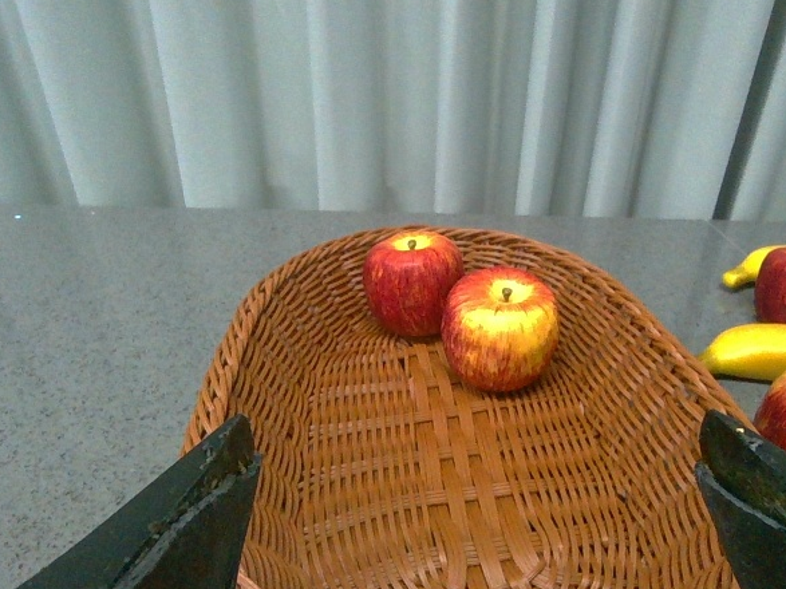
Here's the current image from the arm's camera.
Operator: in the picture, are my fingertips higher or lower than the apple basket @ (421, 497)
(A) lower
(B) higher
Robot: B
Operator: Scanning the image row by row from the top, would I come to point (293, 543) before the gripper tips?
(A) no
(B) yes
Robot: A
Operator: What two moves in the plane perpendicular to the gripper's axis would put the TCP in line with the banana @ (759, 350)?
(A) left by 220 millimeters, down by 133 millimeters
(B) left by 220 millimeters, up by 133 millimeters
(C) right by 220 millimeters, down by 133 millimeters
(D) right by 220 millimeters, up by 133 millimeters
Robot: C
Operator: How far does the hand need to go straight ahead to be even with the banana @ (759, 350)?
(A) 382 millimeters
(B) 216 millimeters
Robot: B
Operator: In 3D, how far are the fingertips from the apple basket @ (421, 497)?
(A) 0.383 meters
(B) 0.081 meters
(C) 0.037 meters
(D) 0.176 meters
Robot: D
